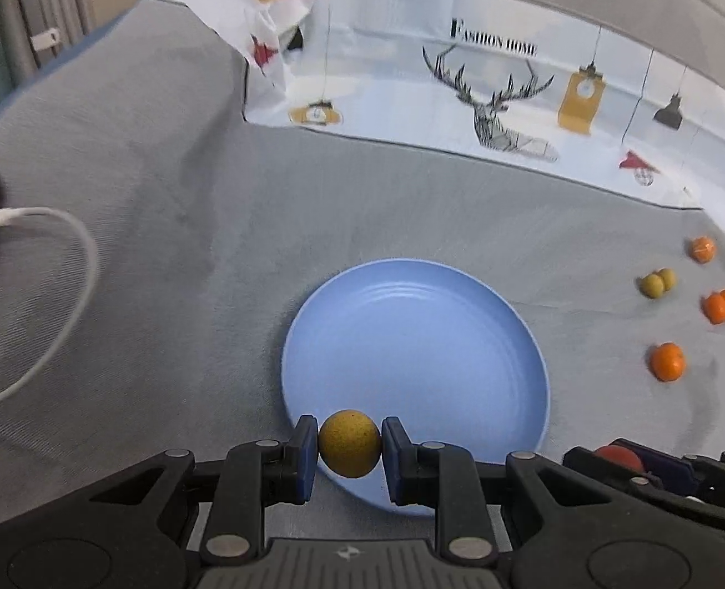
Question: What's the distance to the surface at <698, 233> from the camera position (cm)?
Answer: 44.9 cm.

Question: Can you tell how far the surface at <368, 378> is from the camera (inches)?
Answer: 11.4 in.

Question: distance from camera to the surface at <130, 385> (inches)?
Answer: 8.7 in.

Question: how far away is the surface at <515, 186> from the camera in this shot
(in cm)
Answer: 44.8 cm.

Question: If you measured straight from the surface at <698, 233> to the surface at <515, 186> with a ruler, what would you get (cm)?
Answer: 31.0 cm.

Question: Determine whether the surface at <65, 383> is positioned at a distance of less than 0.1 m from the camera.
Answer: No.

